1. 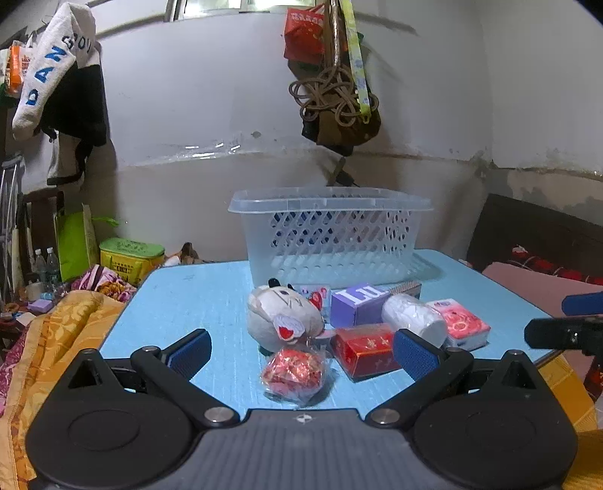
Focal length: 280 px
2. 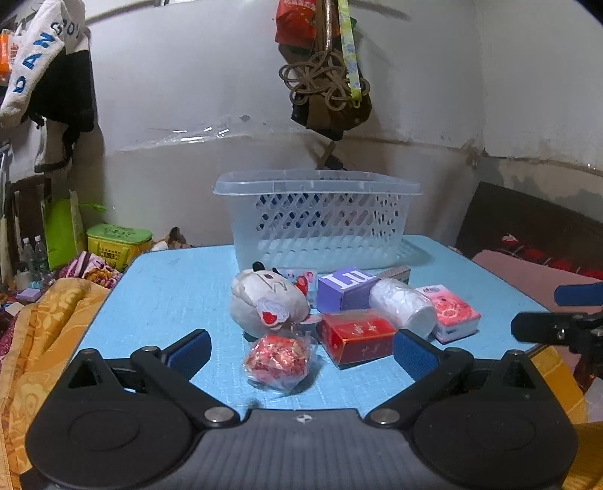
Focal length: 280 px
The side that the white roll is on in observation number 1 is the right.
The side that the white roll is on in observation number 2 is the right.
